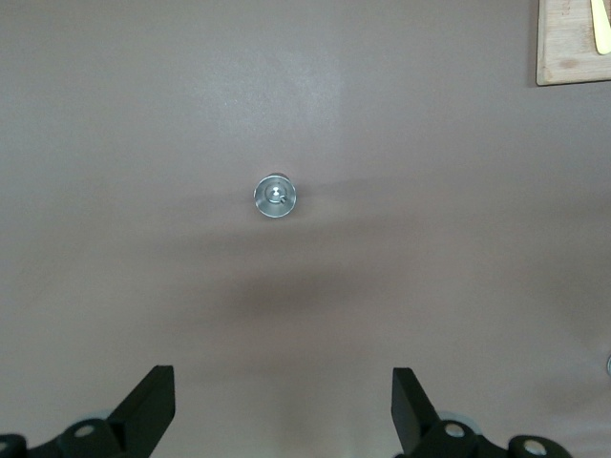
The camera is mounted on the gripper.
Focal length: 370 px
The 3D distance between pixel column 521, row 363 and pixel column 418, row 299 comes to 224mm.
The distance separating pixel column 589, row 338 and pixel column 440, row 151 is roughly 419mm.
As far as I can tell, pixel column 418, row 299 is 584mm from the camera.
